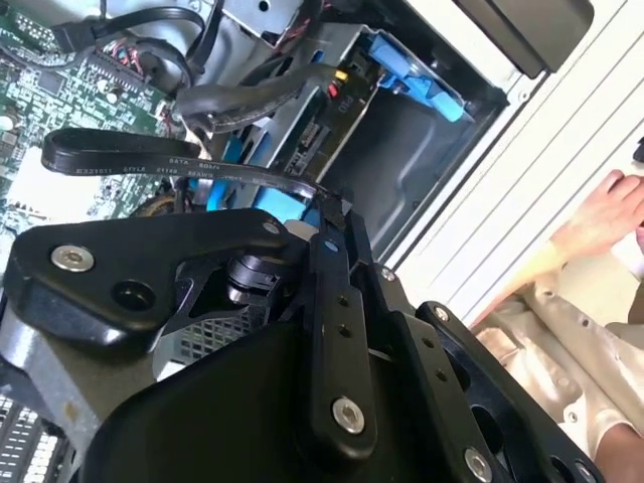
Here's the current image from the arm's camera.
hey which is further back, point [298, 26] or point [542, 129]
Tell me briefly.
Answer:
Looks like point [542, 129].
hey which is further back, point [564, 330] or point [318, 439]
Tell me briefly.
Answer:
Looks like point [564, 330].
hey which is further back, point [149, 455] or point [525, 262]
Tell me briefly.
Answer:
Looks like point [525, 262].
How far is point [467, 174] from me, looking through this camera? Use mm. Tell me briefly.
Answer:
Depth: 175 mm.
Between point [149, 455] and point [318, 439], what's the distance? Use mm. Answer in a sentence.
Answer:
My estimate is 23 mm.
